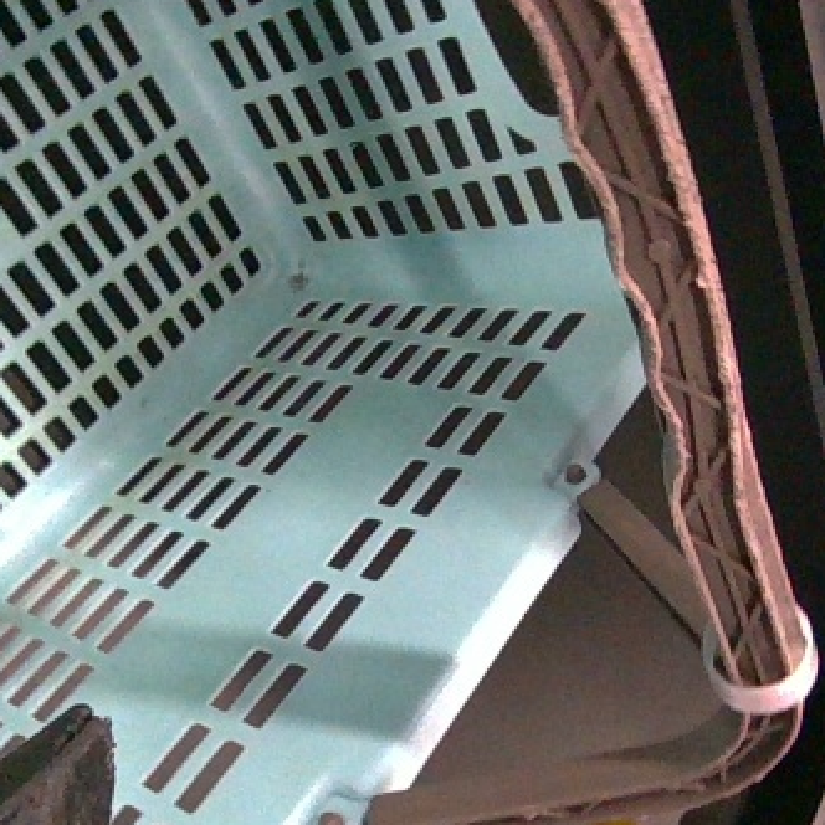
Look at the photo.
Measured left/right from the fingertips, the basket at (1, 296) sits 16.8 centimetres to the left.
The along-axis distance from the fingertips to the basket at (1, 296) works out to 28.7 centimetres.
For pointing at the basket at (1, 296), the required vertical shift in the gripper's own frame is down.
